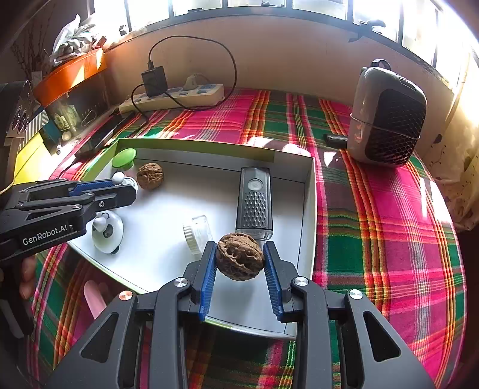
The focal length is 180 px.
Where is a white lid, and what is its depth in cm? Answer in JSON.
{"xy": [196, 232], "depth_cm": 12.3}
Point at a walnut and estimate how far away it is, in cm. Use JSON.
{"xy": [239, 256], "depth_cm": 10.1}
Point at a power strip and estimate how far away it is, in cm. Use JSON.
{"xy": [175, 94], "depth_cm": 32.4}
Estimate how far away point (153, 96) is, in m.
0.337
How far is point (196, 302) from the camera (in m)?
0.069
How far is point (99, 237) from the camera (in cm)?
13.1
